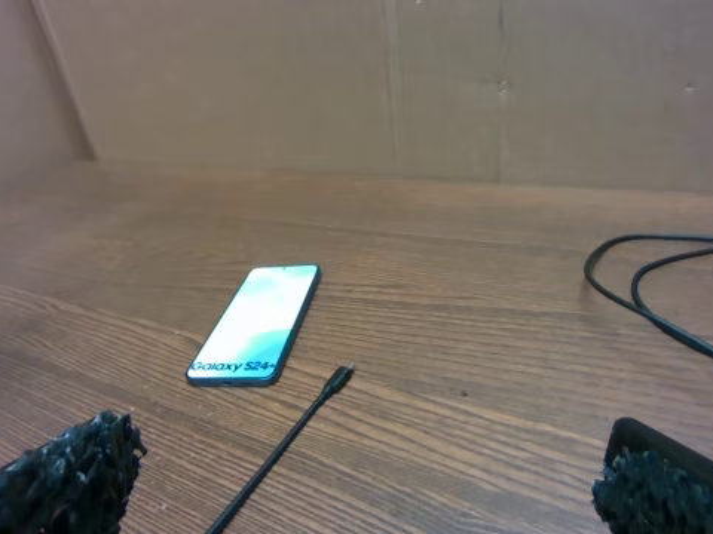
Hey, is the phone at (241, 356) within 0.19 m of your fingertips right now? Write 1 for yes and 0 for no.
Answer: 0
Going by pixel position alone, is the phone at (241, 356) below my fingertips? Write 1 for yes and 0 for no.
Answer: 0
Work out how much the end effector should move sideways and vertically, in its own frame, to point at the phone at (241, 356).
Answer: left: 0.106 m; down: 0.153 m
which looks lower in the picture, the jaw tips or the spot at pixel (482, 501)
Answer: the spot at pixel (482, 501)
